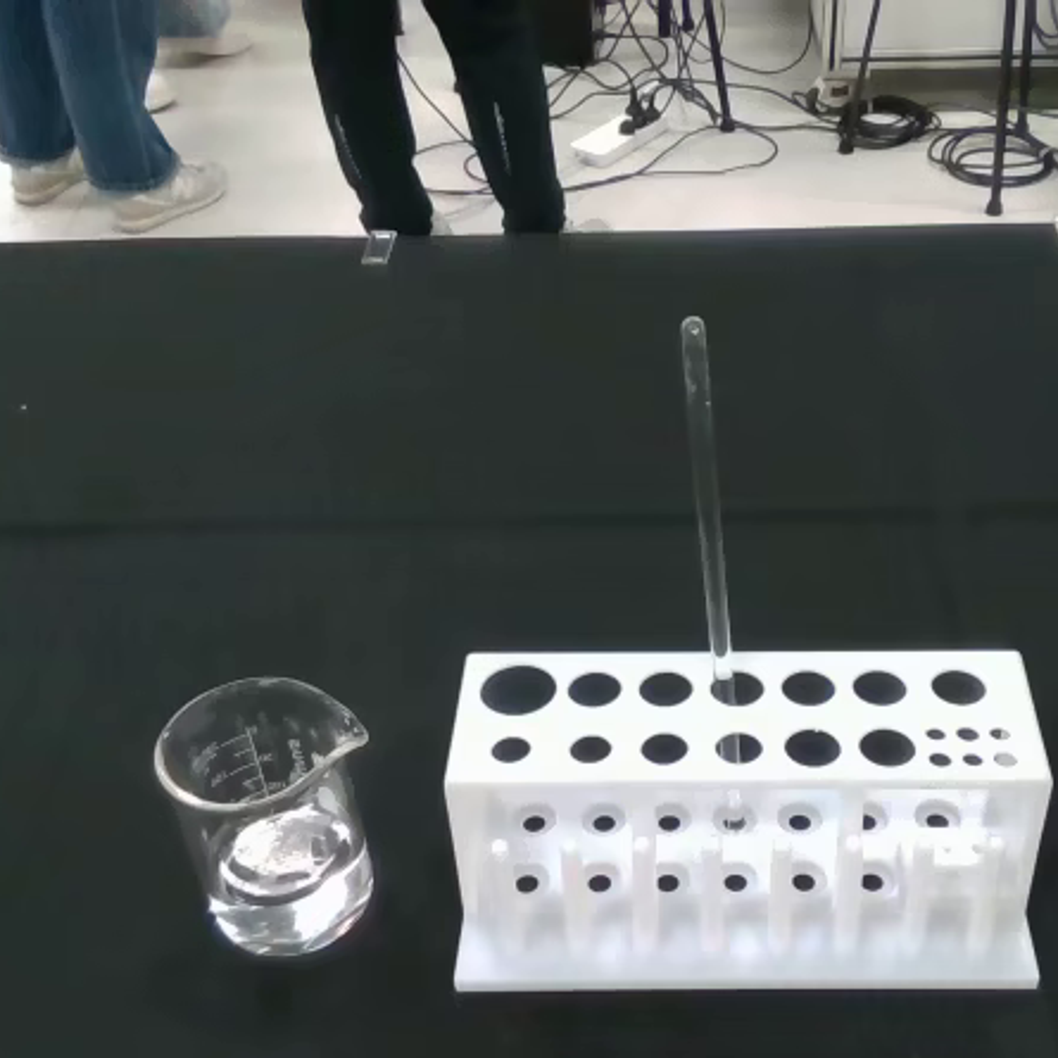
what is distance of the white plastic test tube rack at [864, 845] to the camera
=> 56.5 cm.
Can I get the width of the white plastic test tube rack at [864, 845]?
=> 13.1 cm.
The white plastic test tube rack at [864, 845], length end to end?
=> 22.5 cm.
